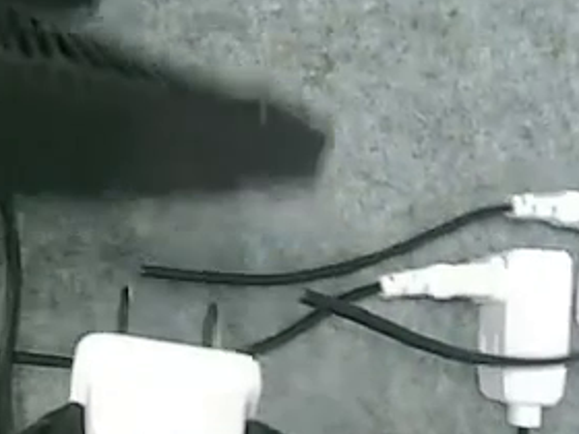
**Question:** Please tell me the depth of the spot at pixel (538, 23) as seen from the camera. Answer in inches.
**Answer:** 13.6 inches

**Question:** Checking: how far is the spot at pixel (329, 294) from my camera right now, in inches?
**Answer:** 12.0 inches

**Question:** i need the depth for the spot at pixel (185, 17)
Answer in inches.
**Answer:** 11.6 inches

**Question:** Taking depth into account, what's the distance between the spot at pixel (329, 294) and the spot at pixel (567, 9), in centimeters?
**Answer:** 13.8 centimeters

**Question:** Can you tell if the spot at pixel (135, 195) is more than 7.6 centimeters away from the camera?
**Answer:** Yep

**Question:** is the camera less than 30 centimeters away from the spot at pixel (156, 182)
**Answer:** Yep

